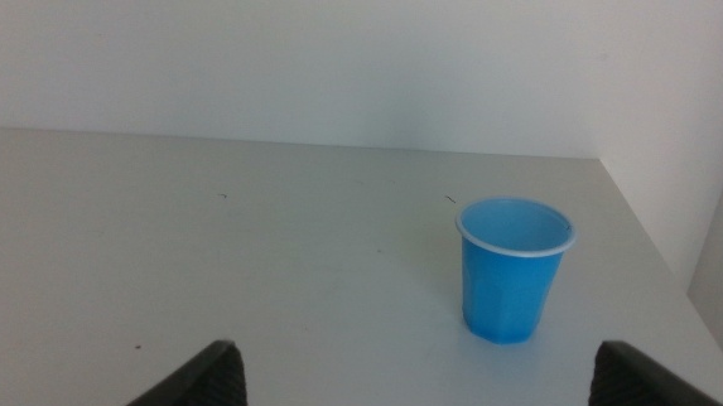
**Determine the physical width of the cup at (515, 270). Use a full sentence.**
The cup at (515, 270) measures 5.6 cm across.

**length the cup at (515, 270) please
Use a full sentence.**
The physical length of the cup at (515, 270) comes to roughly 9.2 cm.

